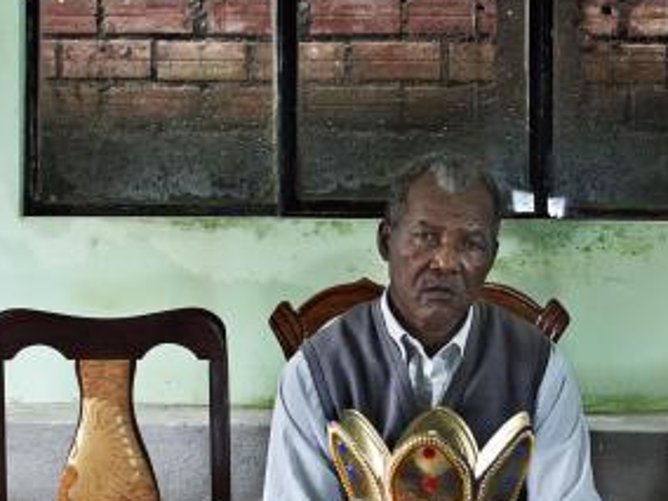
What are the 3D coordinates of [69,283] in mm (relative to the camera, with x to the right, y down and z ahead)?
(-552, 69, 3050)

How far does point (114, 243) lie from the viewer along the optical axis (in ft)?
9.96

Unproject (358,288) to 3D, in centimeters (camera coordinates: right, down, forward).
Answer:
(4, 7, 258)

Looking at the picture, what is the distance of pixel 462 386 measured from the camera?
2189 mm

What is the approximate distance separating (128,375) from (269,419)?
63cm

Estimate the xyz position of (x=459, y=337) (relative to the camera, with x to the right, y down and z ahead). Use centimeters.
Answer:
(19, 13, 221)

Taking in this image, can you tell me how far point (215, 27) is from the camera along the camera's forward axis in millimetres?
3056

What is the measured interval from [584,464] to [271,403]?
93cm

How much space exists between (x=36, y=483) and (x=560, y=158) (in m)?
1.27

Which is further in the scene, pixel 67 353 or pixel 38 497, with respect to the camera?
pixel 38 497

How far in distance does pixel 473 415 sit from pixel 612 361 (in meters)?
0.86

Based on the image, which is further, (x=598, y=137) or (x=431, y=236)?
(x=598, y=137)

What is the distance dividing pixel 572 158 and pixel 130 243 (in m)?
0.94

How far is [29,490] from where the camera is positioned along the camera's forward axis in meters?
2.96

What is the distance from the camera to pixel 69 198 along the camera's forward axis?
309 centimetres

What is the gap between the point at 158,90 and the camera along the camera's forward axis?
3075 millimetres

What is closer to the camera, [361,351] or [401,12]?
[361,351]

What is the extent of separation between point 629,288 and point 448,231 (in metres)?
0.95

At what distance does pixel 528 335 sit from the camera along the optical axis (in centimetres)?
227

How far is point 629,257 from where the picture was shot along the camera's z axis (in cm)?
295

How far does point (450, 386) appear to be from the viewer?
7.18ft
